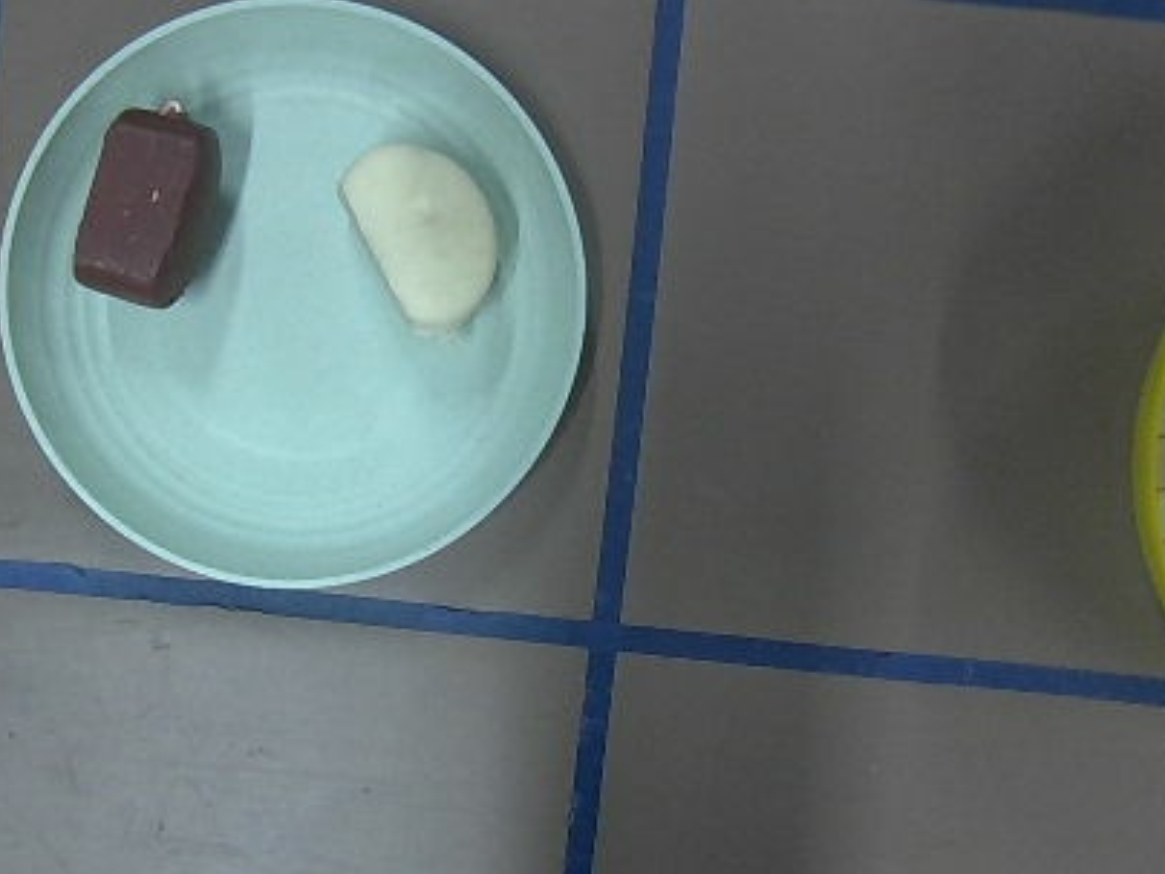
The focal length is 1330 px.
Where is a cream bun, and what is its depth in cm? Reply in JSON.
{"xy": [428, 237], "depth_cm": 43.5}
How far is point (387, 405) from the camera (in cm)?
47.4
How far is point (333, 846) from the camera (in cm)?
48.3
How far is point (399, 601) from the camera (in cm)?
48.0
